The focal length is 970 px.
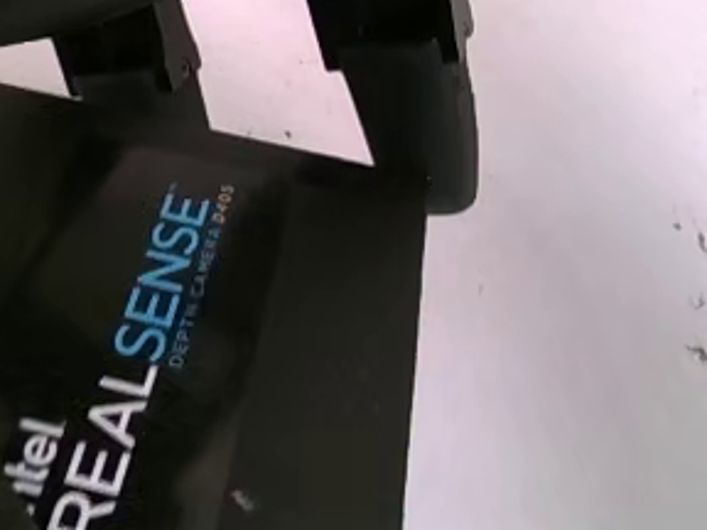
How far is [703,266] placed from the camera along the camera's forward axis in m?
0.258

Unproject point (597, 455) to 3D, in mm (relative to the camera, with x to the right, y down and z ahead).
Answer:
(51, 39, 218)

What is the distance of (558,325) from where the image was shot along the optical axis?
236mm

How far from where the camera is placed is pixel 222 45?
26.7cm

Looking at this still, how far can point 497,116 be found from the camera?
10.81 inches

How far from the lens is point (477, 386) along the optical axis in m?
0.221

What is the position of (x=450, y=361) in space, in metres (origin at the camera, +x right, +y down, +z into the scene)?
(0.021, 0.021, 0.223)

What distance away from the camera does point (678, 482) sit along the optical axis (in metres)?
0.219

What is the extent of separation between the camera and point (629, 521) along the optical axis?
21.0 centimetres

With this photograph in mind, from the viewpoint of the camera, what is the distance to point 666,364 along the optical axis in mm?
237

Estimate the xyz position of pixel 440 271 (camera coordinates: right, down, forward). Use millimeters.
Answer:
(20, 1, 238)

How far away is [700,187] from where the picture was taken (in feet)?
0.904
